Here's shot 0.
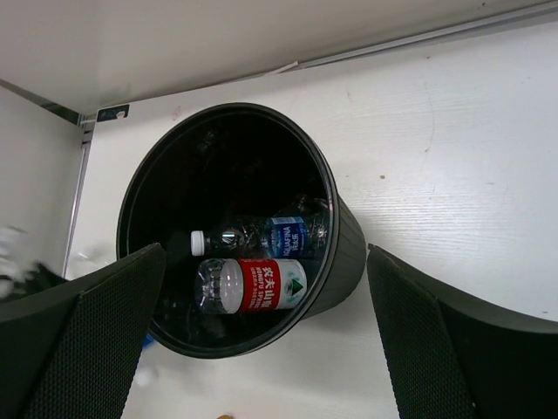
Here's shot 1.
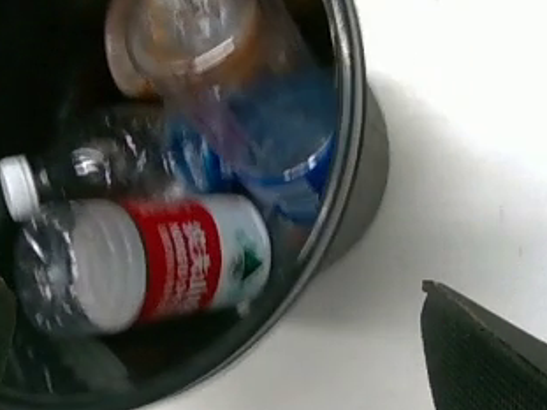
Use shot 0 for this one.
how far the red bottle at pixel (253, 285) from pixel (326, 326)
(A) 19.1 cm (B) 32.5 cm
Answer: A
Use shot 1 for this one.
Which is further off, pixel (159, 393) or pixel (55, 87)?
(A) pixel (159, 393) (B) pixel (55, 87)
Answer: B
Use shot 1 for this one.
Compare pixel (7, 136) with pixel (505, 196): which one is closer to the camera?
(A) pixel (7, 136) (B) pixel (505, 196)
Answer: A
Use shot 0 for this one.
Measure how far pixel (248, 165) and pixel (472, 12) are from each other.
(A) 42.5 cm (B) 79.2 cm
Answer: A
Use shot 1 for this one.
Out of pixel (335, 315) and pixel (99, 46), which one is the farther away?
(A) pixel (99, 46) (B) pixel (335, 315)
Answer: B
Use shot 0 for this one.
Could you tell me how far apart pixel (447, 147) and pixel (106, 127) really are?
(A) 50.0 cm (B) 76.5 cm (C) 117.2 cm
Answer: B
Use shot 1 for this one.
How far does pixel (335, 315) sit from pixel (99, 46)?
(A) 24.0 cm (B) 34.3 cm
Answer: A
